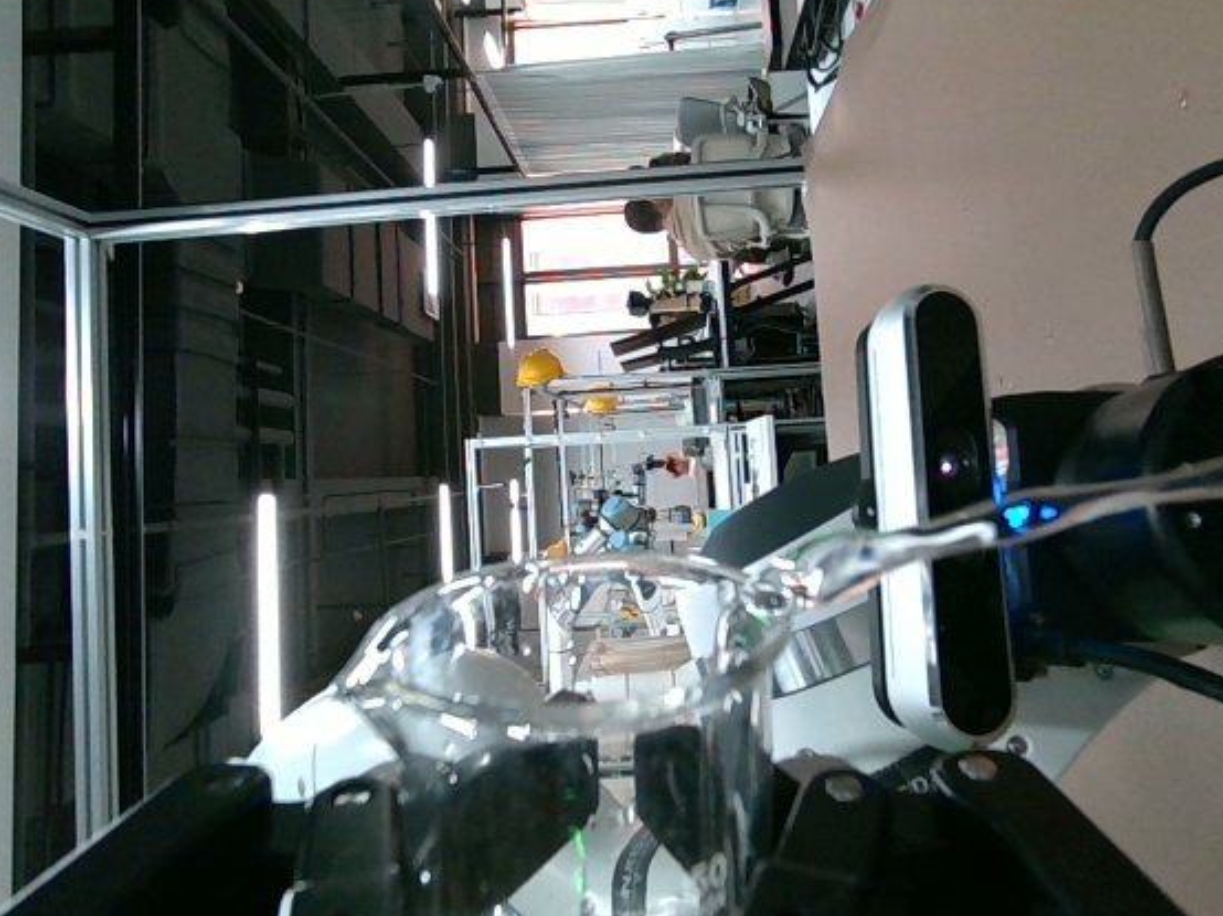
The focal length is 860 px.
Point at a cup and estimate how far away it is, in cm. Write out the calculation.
Position in the image: (588, 771)
Edge pixels: (383, 737), (769, 737)
Size in the image = 769 - 383 = 386 px
True size ≈ 4.9 cm
Depth = focal length · true size / size in the image = 860 · 4.9 / 386 = 10.9 cm
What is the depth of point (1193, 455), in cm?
16.8
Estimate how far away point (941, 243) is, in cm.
71.9
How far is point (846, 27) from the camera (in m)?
1.023
